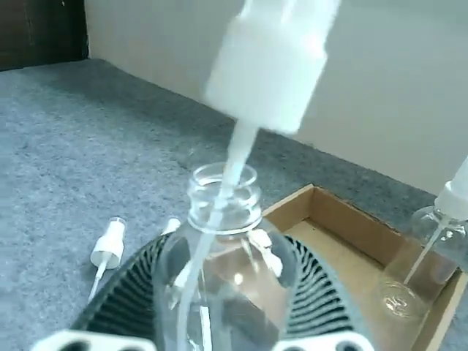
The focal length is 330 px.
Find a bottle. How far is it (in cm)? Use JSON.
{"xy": [247, 276], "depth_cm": 9.5}
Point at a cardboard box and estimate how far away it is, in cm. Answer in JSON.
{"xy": [355, 243], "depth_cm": 32.3}
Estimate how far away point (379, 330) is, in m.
0.253
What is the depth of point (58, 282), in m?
0.254
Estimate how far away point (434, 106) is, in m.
0.397
